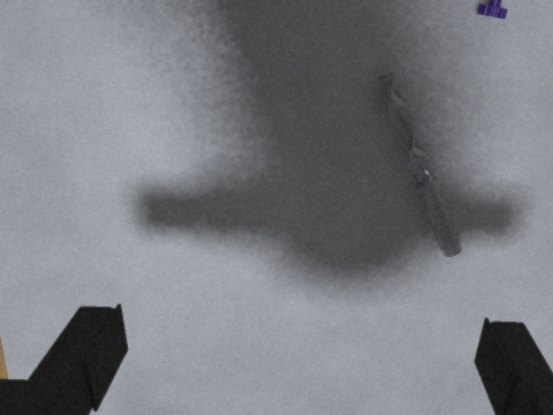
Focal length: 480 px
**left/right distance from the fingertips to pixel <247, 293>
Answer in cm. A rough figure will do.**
3 centimeters to the left.

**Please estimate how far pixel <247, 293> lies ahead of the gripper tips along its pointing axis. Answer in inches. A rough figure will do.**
3 inches.

